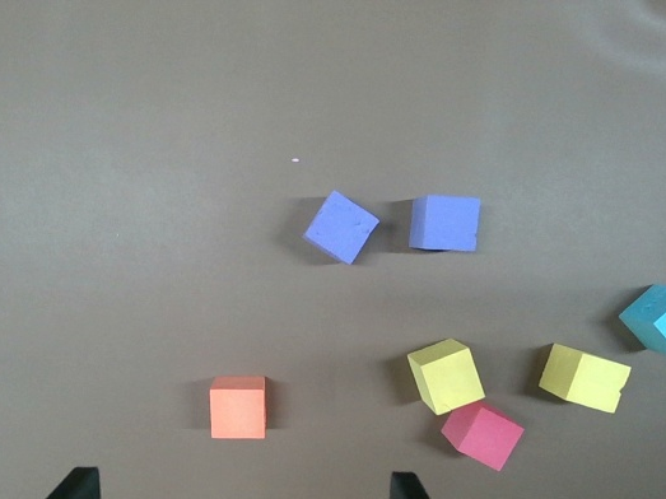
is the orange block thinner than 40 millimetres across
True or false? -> False.
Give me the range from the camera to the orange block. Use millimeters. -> 571 millimetres.
